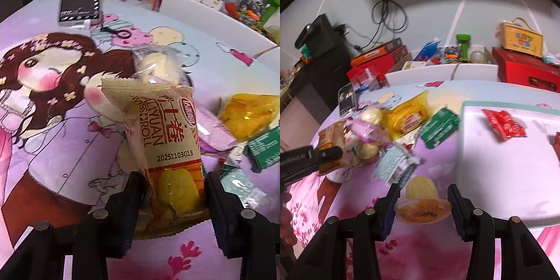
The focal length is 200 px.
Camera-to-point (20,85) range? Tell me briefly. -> Somewhere near 8.6 in.
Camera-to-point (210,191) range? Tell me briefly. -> Somewhere near 3.8 in.
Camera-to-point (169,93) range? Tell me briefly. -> Somewhere near 4.5 in.
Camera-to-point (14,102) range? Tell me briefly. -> Somewhere near 8.4 in.
